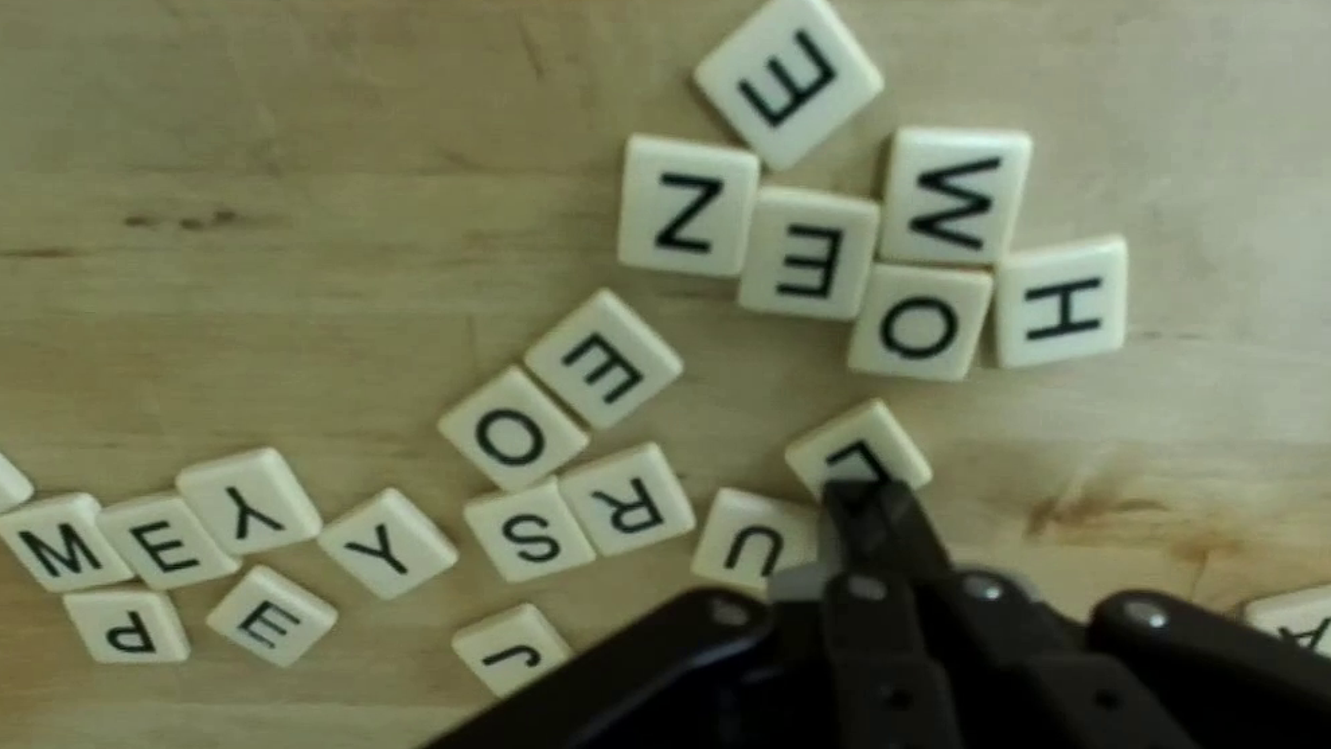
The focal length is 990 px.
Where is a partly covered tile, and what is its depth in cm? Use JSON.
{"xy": [859, 444], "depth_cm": 16.7}
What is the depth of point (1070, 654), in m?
0.105
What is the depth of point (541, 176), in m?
0.143
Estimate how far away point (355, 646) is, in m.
0.200
